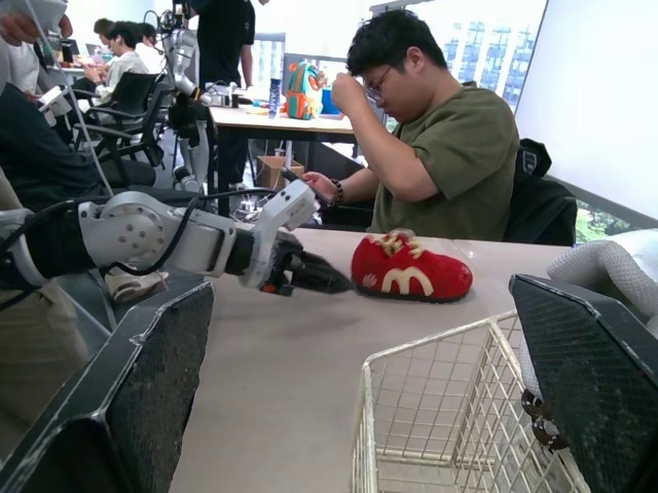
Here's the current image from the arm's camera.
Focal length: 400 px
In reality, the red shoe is 7.3 cm wide.
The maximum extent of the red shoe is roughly 14.8 cm.
